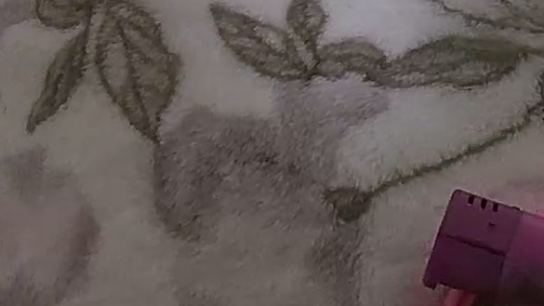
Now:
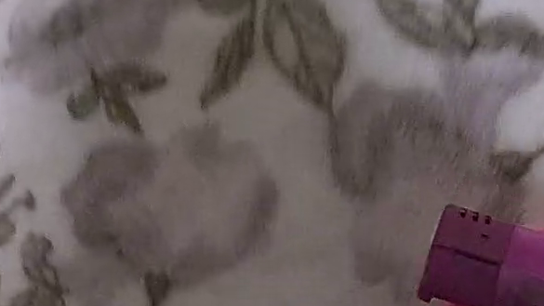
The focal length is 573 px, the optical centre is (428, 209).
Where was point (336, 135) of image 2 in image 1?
[161, 166]
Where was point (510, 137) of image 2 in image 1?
[348, 172]
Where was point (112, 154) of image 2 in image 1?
out of view
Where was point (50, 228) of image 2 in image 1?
out of view
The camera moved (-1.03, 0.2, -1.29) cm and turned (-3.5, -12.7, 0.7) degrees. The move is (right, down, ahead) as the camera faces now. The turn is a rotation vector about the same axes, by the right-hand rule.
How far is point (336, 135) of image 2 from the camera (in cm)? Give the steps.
Match in image 1: (161, 166)
Lens distortion: too large to triangulate
Estimated depth: about 14.7 cm
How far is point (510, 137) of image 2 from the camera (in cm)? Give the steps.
Match in image 1: (348, 172)
Lens distortion: small
Without the rotation = (348, 172) rotated by (3.5, 12.7, -0.7) degrees = (475, 137)
Disparity in x = 475 - 510 = -35 px
Pixels from centre = 475 - 428 = 47 px
Depth = (focal length * move right - pixels from centre * move ahead) / disparity = (573 * (-1.03) - 47 * (-1.29)) / (-35) = (-590.19 - (-60.63)) / (-35) = -529.56 / (-35) = 15.1 cm
